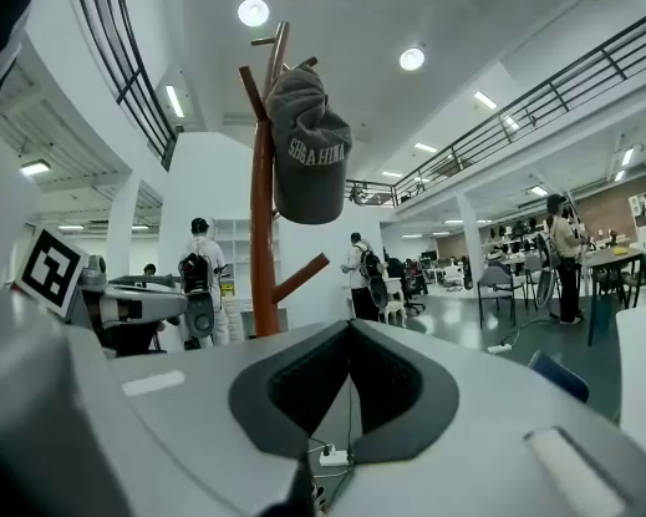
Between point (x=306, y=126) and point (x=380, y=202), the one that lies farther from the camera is point (x=380, y=202).
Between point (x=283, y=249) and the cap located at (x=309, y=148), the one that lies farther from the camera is point (x=283, y=249).
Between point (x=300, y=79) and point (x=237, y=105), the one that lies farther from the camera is point (x=237, y=105).
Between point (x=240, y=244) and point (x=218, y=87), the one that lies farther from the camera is point (x=218, y=87).
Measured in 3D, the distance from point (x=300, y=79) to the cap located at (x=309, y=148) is 0.4 ft.
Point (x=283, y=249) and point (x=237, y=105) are 14.7 ft apart.
